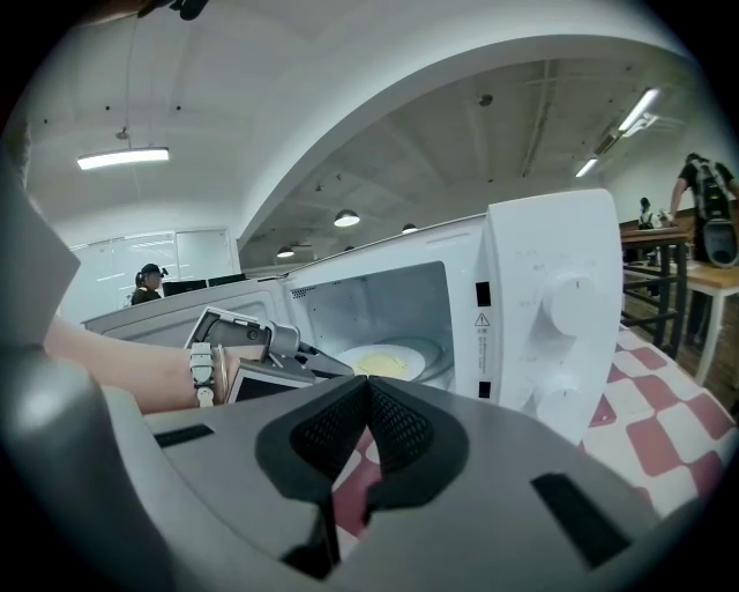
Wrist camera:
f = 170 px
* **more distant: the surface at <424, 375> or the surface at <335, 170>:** The surface at <335, 170>
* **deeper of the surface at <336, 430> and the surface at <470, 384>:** The surface at <470, 384>
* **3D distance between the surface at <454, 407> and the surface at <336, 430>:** 6 cm
